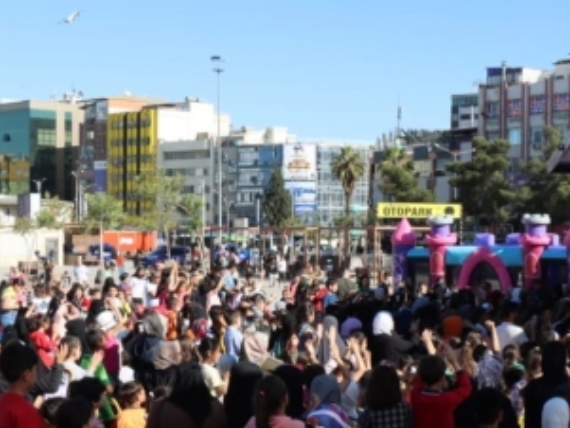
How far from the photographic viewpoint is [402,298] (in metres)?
20.2

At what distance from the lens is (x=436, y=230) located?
28235 mm

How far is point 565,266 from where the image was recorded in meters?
23.5

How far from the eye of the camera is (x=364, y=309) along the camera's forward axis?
17.4m

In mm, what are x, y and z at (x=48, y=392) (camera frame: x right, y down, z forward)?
(-1879, 1428, 10111)

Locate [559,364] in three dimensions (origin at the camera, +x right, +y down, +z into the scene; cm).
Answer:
(182, 100, 821)

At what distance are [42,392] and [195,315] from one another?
6418 mm

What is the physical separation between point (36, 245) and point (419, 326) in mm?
67300

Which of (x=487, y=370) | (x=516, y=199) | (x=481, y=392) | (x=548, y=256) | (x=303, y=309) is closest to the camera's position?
(x=481, y=392)

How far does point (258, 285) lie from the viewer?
48.2 m

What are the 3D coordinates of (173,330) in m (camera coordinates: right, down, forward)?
(-1.36, 1.42, 15.42)

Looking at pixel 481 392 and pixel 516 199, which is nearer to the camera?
pixel 481 392

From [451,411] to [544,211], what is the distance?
69.4 metres

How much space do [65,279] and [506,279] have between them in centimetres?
1623

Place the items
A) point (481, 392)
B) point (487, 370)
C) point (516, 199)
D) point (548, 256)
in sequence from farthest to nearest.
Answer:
point (516, 199) → point (548, 256) → point (487, 370) → point (481, 392)

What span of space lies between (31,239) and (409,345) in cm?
7013

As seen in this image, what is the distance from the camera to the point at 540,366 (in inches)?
363

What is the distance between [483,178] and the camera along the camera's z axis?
7866cm

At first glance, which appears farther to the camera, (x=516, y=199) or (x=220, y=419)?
(x=516, y=199)

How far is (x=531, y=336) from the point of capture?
13.9 meters

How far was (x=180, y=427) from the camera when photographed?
7256mm

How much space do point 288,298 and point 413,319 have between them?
31.7 ft

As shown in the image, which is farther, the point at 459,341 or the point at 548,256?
the point at 548,256
